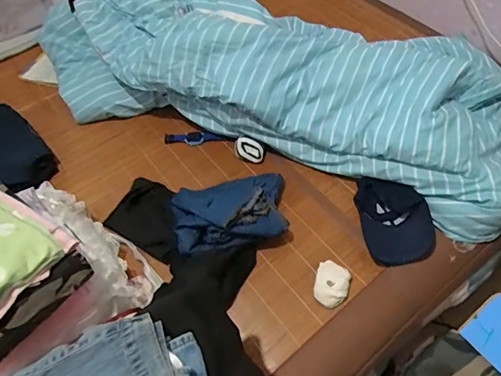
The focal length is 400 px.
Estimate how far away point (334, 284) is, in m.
0.88
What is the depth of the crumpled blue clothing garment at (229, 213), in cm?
97.4
